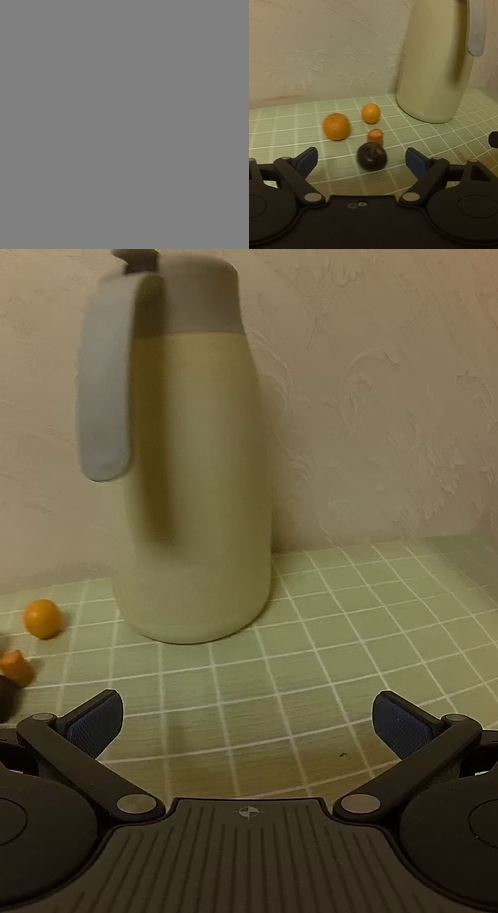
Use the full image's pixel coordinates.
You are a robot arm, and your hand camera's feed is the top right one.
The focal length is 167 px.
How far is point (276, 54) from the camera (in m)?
0.255
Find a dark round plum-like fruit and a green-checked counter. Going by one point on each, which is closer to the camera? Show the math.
Dark round plum-like fruit: at (371, 156), depth ≈ 18.3 cm
Green-checked counter: at (255, 137), depth ≈ 21.7 cm
Compare the depths: 18.3 < 21.7
Closer: dark round plum-like fruit
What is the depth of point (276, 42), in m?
0.245
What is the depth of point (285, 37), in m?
0.245
